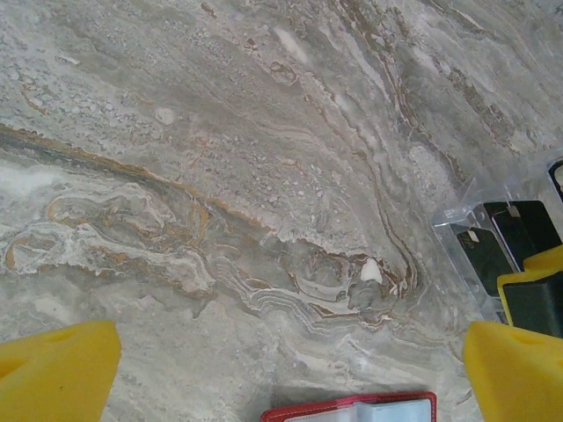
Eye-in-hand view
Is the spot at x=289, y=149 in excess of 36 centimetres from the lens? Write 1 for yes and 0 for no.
0

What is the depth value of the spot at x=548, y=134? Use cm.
About 44.7 centimetres

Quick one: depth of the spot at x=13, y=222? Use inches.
About 6.2 inches

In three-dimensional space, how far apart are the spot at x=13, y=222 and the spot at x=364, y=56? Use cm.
About 27.3 centimetres

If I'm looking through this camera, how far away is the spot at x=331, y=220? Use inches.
About 9.8 inches

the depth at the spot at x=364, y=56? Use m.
About 0.293 metres

